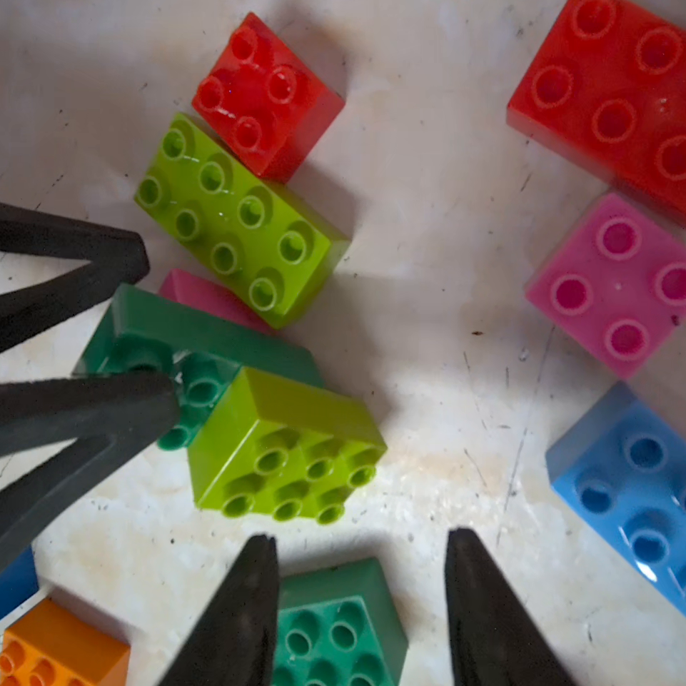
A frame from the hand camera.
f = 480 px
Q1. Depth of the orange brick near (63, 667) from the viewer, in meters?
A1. Close to 0.190 m.

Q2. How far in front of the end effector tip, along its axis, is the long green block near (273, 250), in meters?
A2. The long green block near (273, 250): 0.073 m.

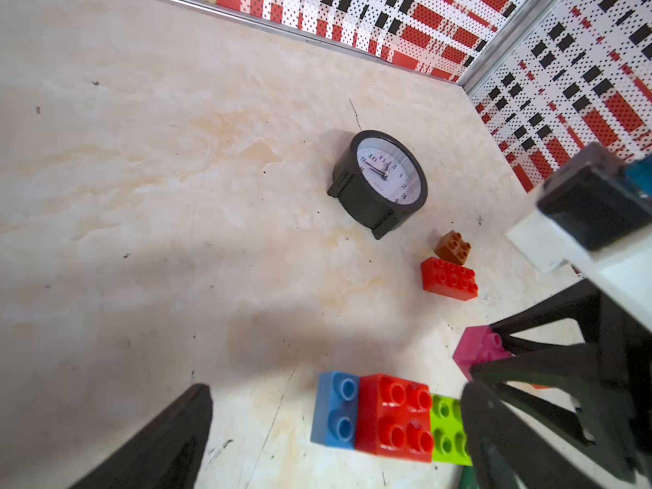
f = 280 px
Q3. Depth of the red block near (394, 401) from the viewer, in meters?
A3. Close to 0.134 m.

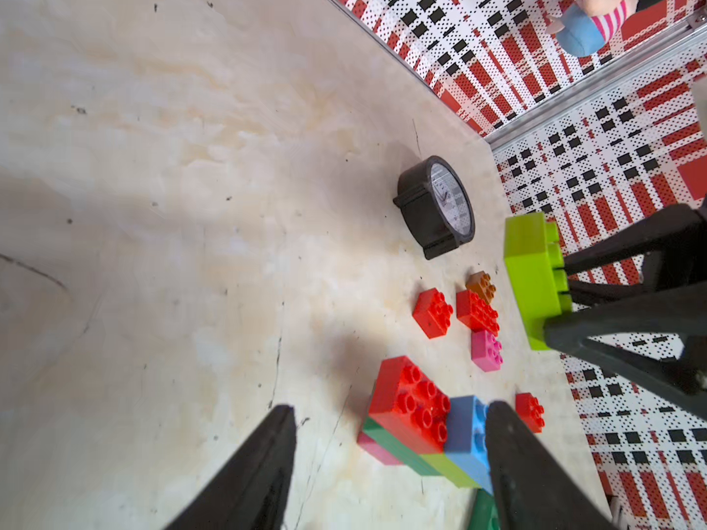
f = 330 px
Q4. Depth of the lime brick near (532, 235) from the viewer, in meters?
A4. Close to 0.159 m.

